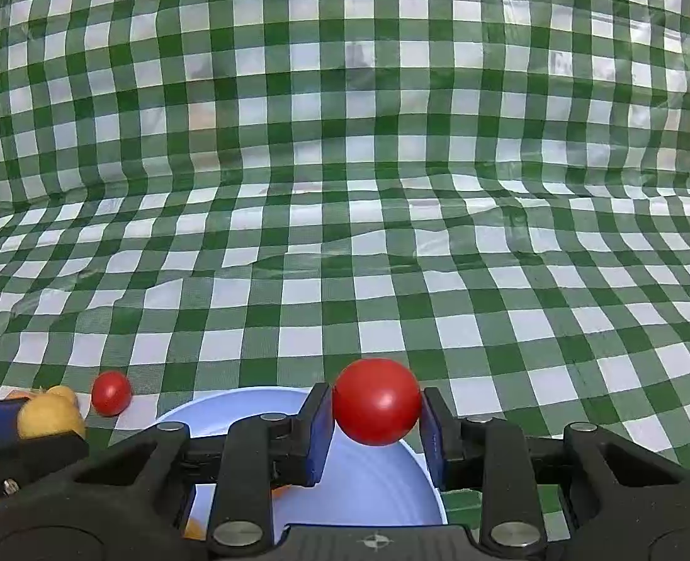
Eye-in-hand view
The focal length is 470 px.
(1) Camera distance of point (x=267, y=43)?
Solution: 0.480 m
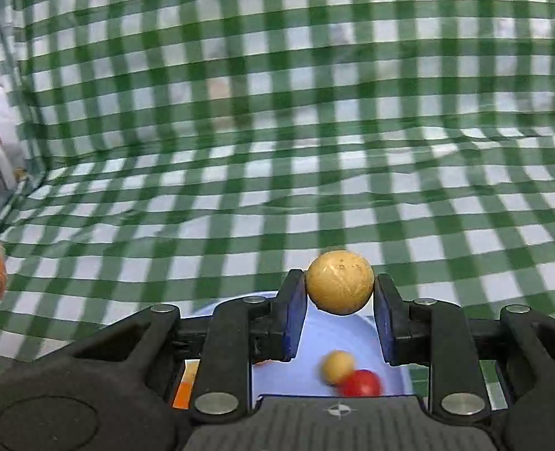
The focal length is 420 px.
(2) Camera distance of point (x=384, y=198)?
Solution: 0.472 m
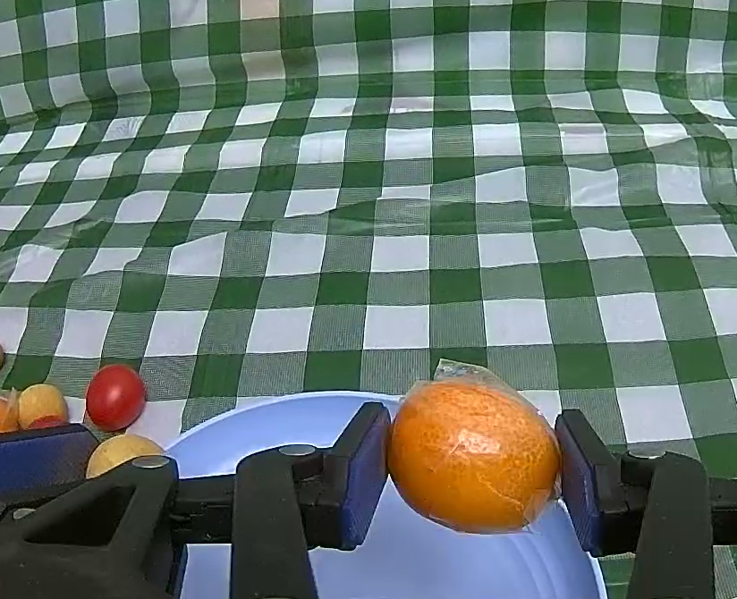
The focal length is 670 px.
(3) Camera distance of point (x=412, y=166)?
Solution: 0.450 m
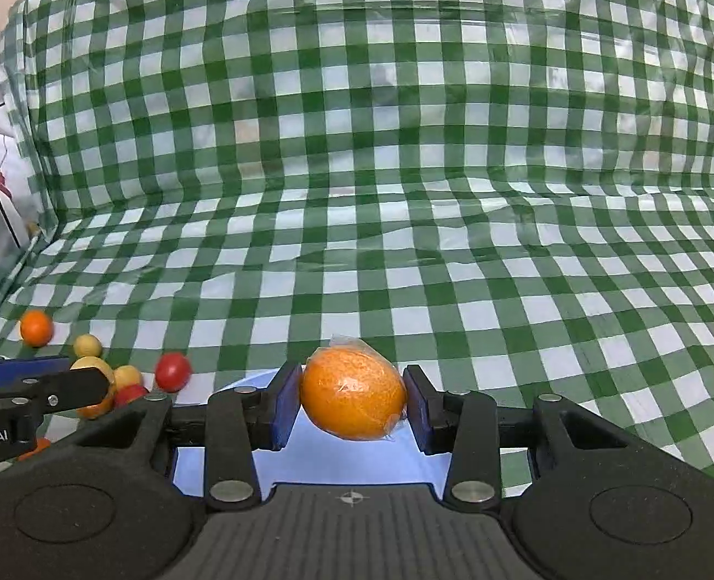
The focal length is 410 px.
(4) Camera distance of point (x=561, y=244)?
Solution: 0.433 m
